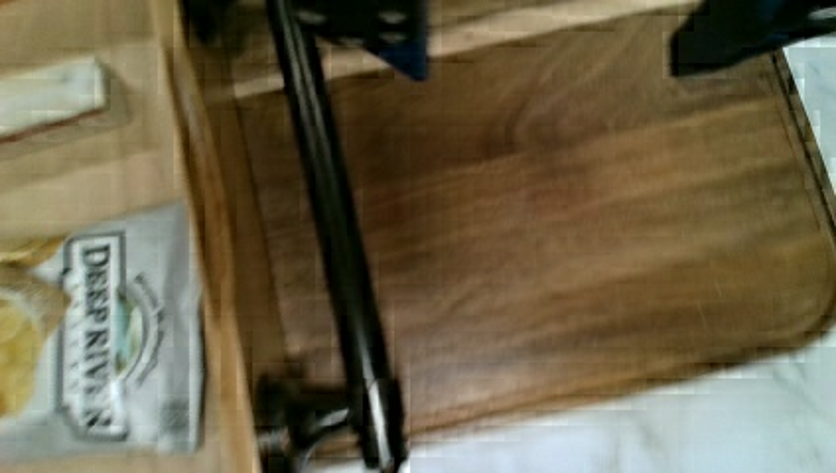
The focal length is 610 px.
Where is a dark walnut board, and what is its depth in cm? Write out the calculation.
Position in the image: (590, 194)
Edges: (556, 31), (635, 389)
Apparent span = sqrt((635 - 556)^2 + (389 - 31)^2) = 367 px
Physical span ≈ 22.4 cm
Distance from the camera = focal length * physical span / apparent span = 610 * 22.4 / 367 = 37.2 cm
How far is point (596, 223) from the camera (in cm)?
36.4
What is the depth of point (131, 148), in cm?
35.4
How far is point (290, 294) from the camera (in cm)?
35.4
